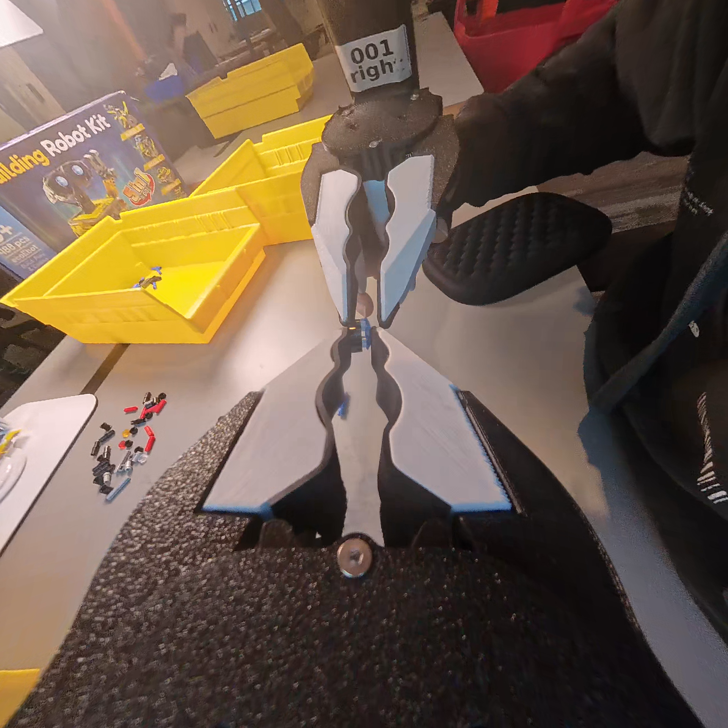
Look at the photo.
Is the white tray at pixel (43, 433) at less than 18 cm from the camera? no
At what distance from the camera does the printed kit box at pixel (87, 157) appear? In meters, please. 0.482 m
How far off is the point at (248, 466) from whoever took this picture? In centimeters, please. 7.2 cm
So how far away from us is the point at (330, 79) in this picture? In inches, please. 35.7 in
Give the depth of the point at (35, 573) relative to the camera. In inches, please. 10.5 in
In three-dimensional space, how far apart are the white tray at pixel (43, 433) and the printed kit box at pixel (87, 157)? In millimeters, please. 427 mm
